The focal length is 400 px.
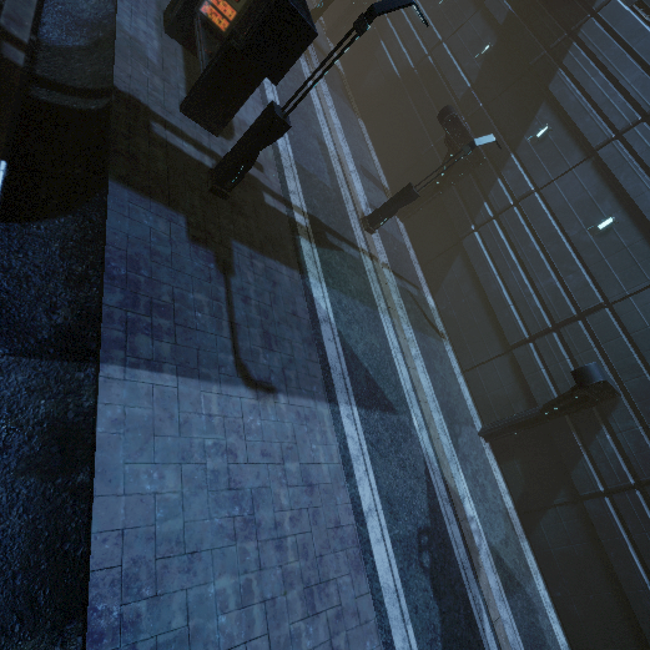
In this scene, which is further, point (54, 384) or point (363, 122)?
point (363, 122)

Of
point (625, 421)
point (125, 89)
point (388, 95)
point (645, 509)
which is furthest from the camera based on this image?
point (388, 95)

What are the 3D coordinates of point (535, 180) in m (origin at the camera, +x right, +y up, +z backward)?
(9.22, 6.25, -17.61)

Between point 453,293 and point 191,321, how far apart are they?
1424cm

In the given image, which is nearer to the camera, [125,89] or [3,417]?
[3,417]

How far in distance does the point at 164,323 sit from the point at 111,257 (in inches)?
54.3

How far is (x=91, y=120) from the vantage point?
29.2ft

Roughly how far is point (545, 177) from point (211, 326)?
16338mm

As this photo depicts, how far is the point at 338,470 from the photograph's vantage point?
842 centimetres

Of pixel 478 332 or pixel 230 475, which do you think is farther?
pixel 478 332

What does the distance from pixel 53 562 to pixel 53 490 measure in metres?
0.85

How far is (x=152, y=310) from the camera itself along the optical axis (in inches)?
277

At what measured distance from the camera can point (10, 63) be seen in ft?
26.2

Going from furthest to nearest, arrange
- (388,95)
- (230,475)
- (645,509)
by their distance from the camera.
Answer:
1. (388,95)
2. (645,509)
3. (230,475)

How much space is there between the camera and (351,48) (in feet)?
96.6

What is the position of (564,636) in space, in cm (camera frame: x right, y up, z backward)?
(803, -1047, -1243)

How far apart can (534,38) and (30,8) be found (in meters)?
20.2

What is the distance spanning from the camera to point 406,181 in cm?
2270

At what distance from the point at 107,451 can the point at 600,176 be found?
18.9 m

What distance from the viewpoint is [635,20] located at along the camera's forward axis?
16.4 metres

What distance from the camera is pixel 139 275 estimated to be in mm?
7193

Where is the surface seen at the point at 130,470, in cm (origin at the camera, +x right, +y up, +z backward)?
(-264, -200, -539)

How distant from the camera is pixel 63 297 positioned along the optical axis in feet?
21.7
